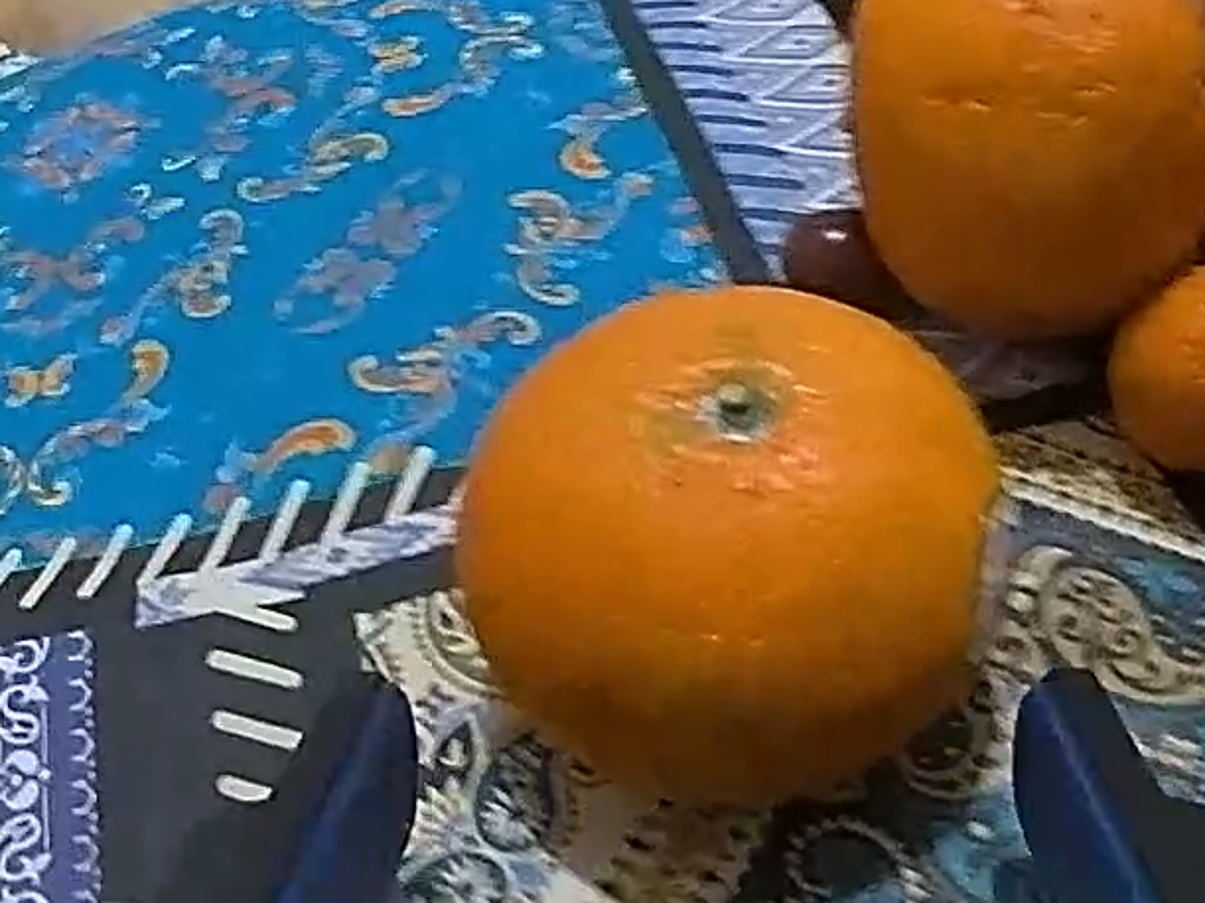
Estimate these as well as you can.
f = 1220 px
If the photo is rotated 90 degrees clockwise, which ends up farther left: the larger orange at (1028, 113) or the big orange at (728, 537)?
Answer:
the big orange
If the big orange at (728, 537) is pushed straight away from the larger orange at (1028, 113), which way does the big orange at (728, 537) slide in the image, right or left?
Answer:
left
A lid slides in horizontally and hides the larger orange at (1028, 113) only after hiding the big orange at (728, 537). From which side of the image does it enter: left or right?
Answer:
left
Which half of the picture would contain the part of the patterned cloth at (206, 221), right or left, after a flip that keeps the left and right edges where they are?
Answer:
left
